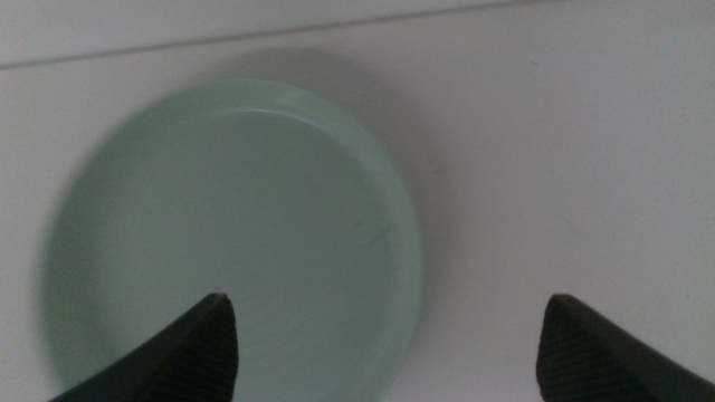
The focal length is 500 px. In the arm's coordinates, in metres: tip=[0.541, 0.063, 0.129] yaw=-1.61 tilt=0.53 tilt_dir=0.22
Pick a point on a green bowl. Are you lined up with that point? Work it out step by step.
Green bowl: at (229, 239)
Spot straight below the gripper: (411, 306)
Gap right in the picture ≈ -0.093 m
Gap up in the picture ≈ 0.032 m
Picture right, in the arm's axes = (cos(yaw), sin(yaw)) = (cos(-1.61), sin(-1.61)) = (-0.039, -0.999)
Picture up, in the arm's axes = (-sin(yaw), cos(yaw)) = (0.999, -0.039)
Move = gap right * picture right + gap up * picture up = -0.093 * (-0.039, -0.999) + 0.032 * (0.999, -0.039) = (0.036, 0.092) m
Target = tip + move = (0.541, 0.063) + (0.036, 0.092) = (0.577, 0.155) m
Length of the move = sqrt(0.036^2 + 0.092^2) = 0.099 m
Lined up (within 0.02 m)? 0.099 >= 0.02, so no
